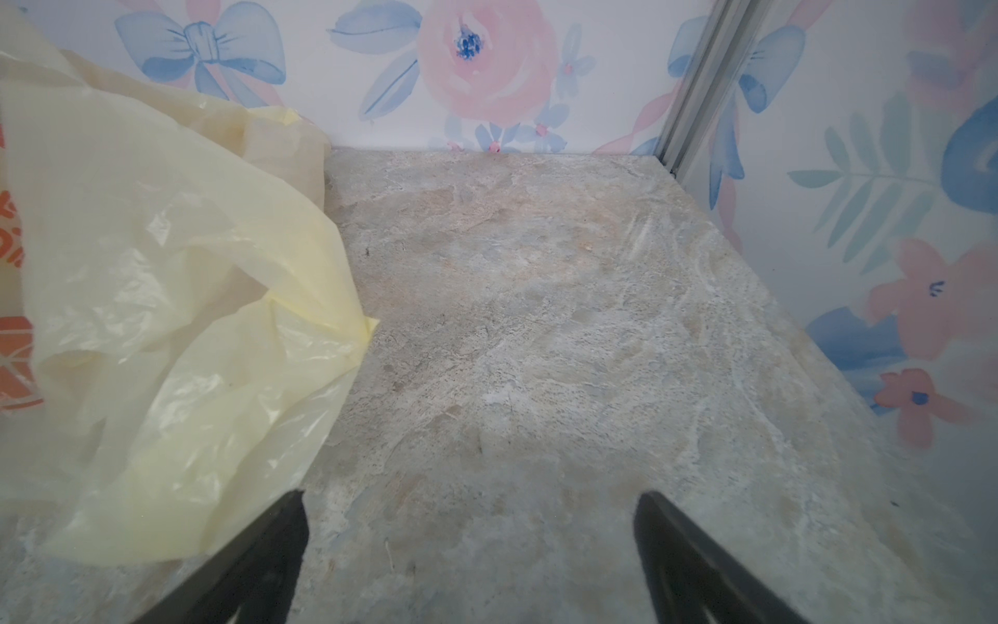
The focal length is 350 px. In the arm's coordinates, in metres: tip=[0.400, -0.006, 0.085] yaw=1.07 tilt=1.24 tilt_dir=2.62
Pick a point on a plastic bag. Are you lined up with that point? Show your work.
Plastic bag: at (168, 200)
Where the gripper would land if lowered vertically: (468, 572)
Gap right in the picture ≈ -0.108 m
Gap up in the picture ≈ 0.077 m
Picture right, in the arm's axes = (cos(yaw), sin(yaw)) = (cos(1.07), sin(1.07)) = (0.480, 0.877)
Picture up, in the arm's axes = (-sin(yaw), cos(yaw)) = (-0.877, 0.480)
Move = gap right * picture right + gap up * picture up = -0.108 * (0.480, 0.877) + 0.077 * (-0.877, 0.480) = (-0.119, -0.058) m
Goal = tip + move = (0.400, -0.006) + (-0.119, -0.058) = (0.281, -0.064) m
Length of the move = sqrt((-0.119)^2 + (-0.058)^2) = 0.132 m
Lined up (within 0.02 m)? 0.132 >= 0.02, so no
